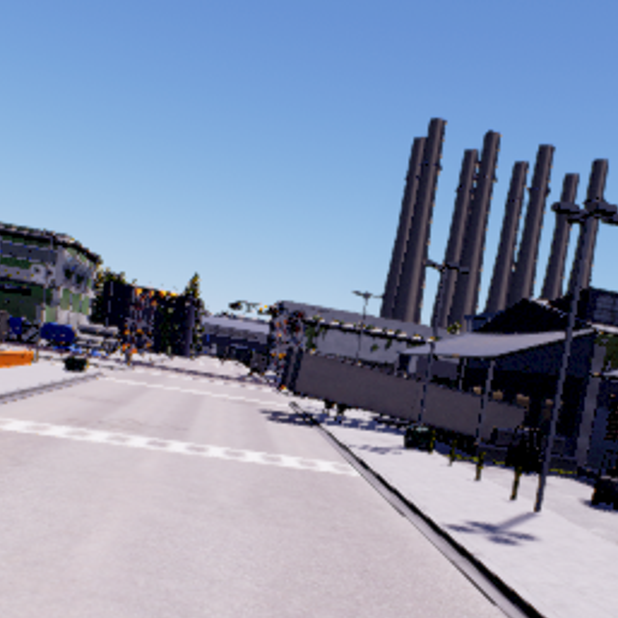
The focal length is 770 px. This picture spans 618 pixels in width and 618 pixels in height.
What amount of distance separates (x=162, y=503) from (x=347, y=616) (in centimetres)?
794

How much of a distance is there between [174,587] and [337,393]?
36149 millimetres

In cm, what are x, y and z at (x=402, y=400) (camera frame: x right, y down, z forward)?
(617, 619, 4858)

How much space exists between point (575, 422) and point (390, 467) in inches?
656

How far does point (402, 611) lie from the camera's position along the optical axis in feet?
40.9

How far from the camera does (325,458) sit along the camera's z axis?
105ft

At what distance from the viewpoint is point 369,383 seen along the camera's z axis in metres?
48.4

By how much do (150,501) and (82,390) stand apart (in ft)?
98.4

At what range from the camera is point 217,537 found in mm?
16042

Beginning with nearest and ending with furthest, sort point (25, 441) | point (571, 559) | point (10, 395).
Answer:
point (571, 559) < point (25, 441) < point (10, 395)

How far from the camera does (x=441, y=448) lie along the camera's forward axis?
50.0m

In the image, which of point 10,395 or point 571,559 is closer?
point 571,559

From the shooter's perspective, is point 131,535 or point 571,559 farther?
point 571,559

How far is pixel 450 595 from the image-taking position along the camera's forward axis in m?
13.9

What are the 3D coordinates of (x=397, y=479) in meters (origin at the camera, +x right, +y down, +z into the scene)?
(3.26, 6.29, 26.80)

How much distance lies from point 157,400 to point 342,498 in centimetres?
2759

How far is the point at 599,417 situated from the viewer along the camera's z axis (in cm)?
4157

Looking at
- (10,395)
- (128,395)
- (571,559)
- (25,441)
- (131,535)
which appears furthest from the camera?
(128,395)

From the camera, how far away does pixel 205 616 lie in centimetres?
1112

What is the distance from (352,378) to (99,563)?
117 feet

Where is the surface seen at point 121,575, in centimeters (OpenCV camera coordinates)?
(-306, 451, 1262)

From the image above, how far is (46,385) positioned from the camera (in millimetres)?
44624
